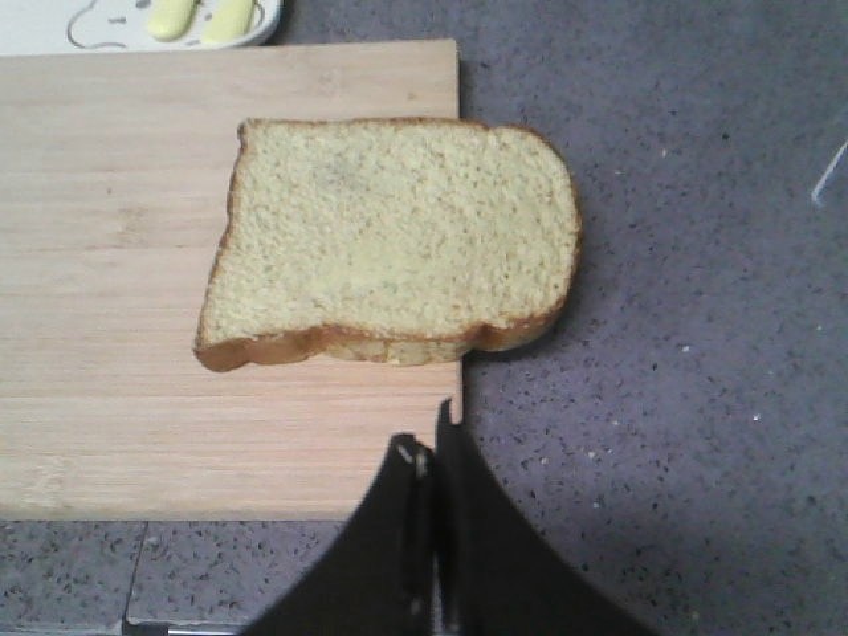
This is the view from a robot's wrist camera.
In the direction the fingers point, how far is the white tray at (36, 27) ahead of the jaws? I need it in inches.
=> 12.5 in in the pointing direction.
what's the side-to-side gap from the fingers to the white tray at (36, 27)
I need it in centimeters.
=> That's 23.0 cm to the left.
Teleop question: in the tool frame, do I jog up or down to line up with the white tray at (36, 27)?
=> Move the gripper up.
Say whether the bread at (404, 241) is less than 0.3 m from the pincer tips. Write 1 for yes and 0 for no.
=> 1
